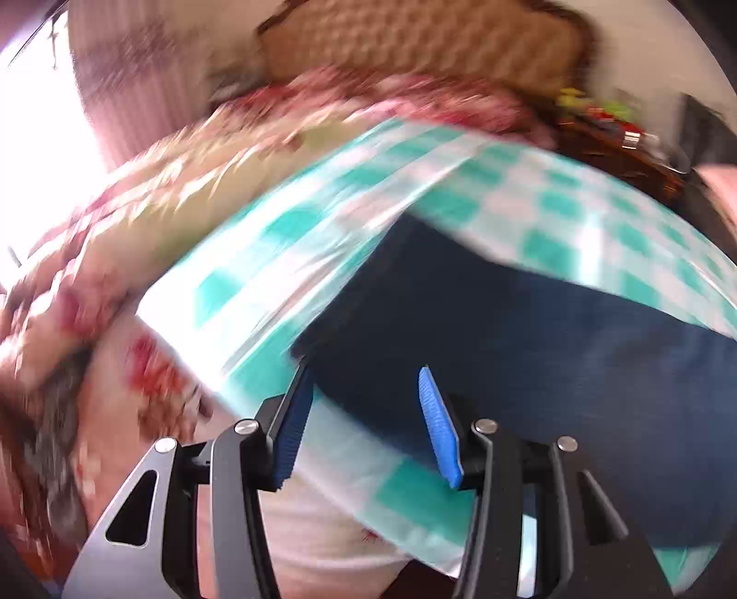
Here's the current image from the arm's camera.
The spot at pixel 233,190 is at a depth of 42 centimetres.
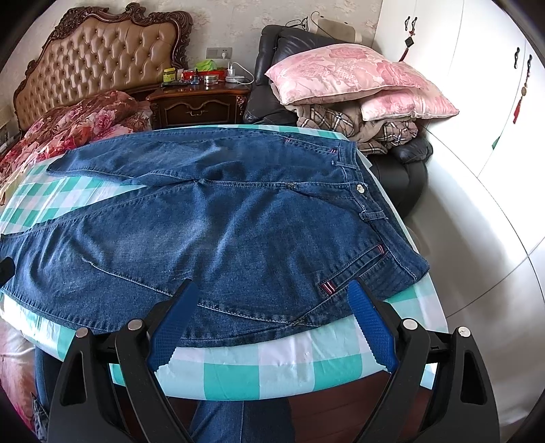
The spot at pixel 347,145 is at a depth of 47 centimetres.
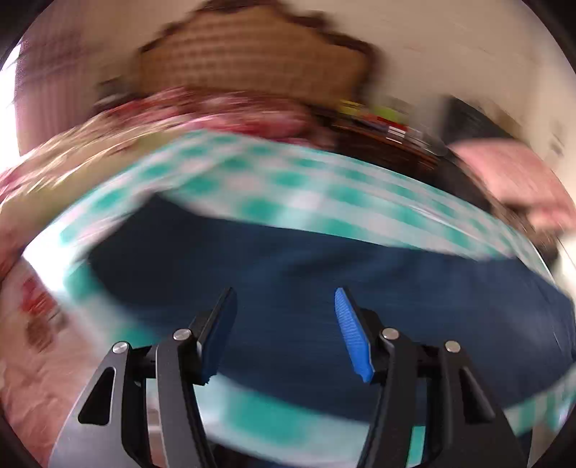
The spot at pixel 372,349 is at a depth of 7 centimetres.
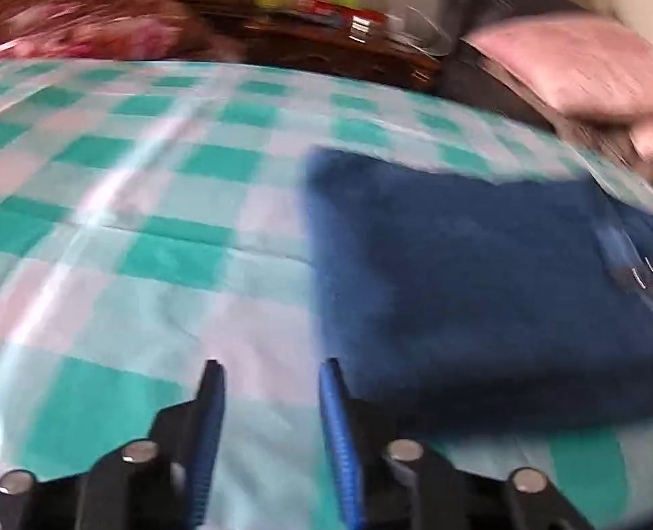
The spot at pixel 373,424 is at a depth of 9 centimetres.
